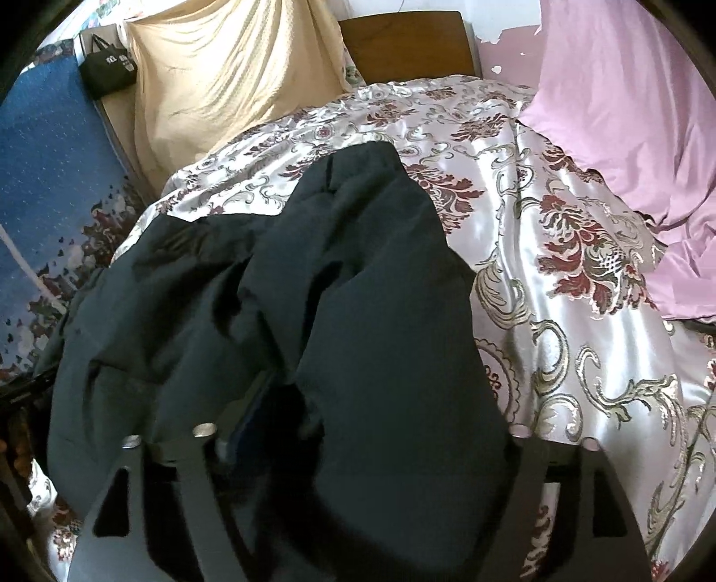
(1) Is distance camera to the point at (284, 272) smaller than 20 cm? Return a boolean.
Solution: True
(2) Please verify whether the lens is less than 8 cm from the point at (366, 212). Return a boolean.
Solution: False
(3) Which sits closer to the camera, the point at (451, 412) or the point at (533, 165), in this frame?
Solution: The point at (451, 412)
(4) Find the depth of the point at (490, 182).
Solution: 33.9 cm
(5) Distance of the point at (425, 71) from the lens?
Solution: 111.9 cm
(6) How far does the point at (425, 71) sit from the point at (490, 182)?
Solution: 139.2 cm
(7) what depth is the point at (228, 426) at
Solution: 7.2 cm
